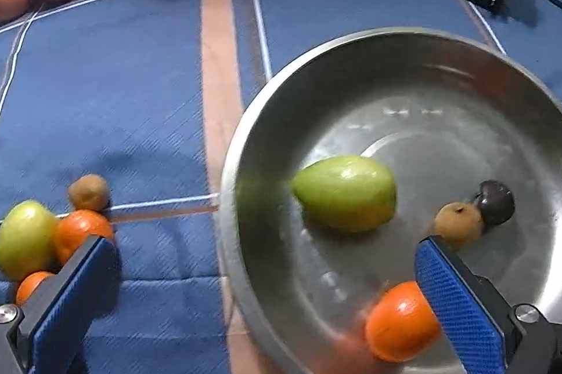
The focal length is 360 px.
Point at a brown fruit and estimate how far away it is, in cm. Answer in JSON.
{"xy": [458, 219], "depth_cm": 15.9}
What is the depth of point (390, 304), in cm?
13.6
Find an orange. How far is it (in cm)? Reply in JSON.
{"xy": [400, 321], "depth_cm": 12.8}
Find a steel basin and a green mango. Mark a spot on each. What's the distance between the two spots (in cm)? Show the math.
Steel basin: pixel (554, 109), depth ≈ 17.8 cm
Green mango: pixel (345, 193), depth ≈ 16.1 cm
Gap across the image ≈ 16.2 cm
Depth gap = 17.8 - 16.1 = 1.7 cm
Distance = √(gap across the image² + depth gap²) = √(16.2² + 1.7²) = 16.3 cm
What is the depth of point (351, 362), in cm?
14.3
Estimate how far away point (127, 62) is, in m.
0.259
